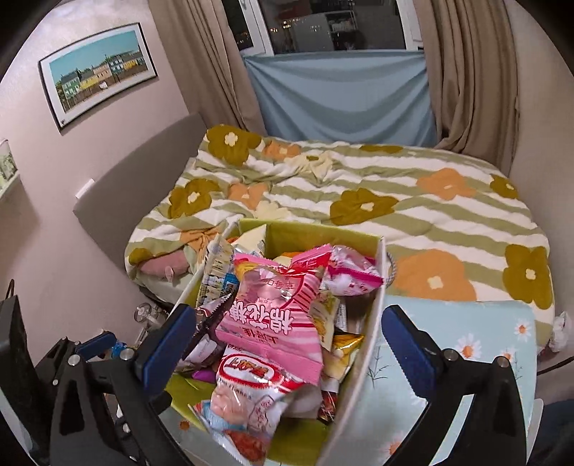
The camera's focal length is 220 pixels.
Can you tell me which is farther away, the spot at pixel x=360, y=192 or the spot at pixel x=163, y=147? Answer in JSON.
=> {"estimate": "spot at pixel x=163, y=147"}
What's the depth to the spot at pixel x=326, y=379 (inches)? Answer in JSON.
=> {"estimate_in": 8.5}
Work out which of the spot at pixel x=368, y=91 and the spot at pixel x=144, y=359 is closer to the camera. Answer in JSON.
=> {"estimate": "spot at pixel x=144, y=359"}
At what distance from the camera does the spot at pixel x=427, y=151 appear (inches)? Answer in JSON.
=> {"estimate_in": 35.9}
